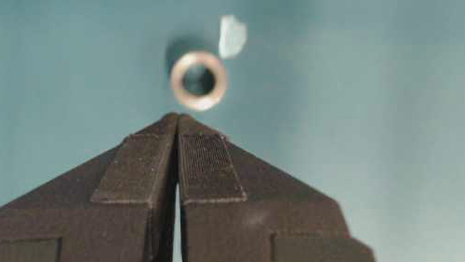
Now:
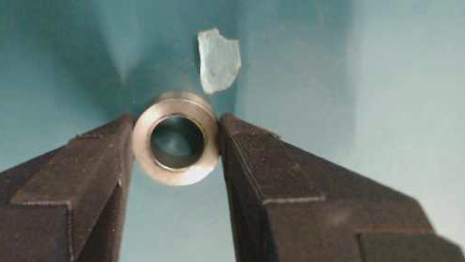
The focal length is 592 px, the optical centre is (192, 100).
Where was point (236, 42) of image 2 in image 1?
[244, 24]
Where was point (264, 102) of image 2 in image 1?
[257, 65]
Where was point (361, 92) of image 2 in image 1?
[318, 66]
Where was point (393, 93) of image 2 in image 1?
[338, 69]
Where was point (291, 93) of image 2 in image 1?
[274, 62]
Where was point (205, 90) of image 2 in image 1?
[221, 54]
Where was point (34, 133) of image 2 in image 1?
[108, 70]
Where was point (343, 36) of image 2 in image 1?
[310, 29]
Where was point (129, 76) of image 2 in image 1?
[173, 43]
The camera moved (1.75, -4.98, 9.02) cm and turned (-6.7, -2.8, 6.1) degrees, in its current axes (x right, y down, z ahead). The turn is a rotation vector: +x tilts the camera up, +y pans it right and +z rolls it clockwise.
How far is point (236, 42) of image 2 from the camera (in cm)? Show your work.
In image 1: (244, 24)
Lens distortion: small
Corrected for the turn = (244, 24) rotated by (6.7, 2.8, -6.1) degrees = (262, -55)
Parallax in y = -55 - 42 = -97 px
Pixels from centre = -55 - 100 = -155 px
Depth = (focal length · move down - pixels from centre · move ahead) / parallax = (592 · (-4.98) - (-155) · 9.02) / (-97) = (-2948.16 - (-1398.1)) / (-97) = -1550.06 / (-97) = 16.0 cm
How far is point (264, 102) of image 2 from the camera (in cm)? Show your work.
In image 1: (257, 65)
Lens distortion: small
Corrected for the turn = (257, 65) rotated by (6.7, 2.8, -6.1) degrees = (280, -14)
Parallax in y = -14 - 102 = -116 px
Pixels from centre = -14 - 100 = -114 px
Depth = (focal length · move down - pixels from centre · move ahead) / parallax = (592 · (-4.98) - (-114) · 9.02) / (-116) = (-2948.16 - (-1028.28)) / (-116) = -1919.88 / (-116) = 16.6 cm
